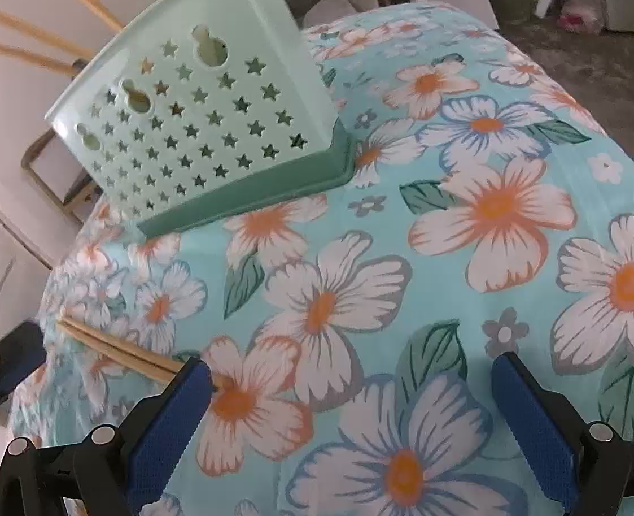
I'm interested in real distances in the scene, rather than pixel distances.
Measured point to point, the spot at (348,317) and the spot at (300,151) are 9.8 cm apart.
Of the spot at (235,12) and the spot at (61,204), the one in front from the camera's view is the spot at (235,12).
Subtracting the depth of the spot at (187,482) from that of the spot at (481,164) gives 3.0 cm.
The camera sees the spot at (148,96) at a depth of 16.4 cm.
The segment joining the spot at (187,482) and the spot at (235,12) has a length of 20.4 cm.
